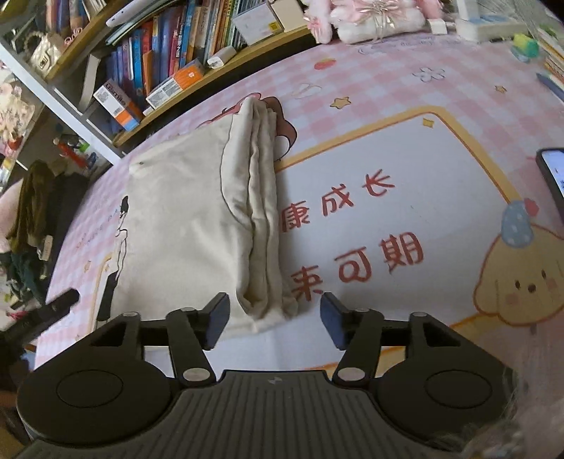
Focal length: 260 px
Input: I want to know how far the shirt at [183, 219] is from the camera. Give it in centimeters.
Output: The camera is 25.3 centimeters from the shirt at [183, 219].
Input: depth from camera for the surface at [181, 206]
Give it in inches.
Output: Estimated at 10.4 inches.
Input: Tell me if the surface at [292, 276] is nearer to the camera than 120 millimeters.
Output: No
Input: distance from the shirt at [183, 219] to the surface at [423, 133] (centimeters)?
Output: It comes to 24.5 centimeters.
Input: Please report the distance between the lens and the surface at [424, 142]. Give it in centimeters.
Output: Estimated at 19.5 centimeters.
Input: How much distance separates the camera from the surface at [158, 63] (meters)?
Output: The camera is 0.479 meters from the surface at [158, 63].
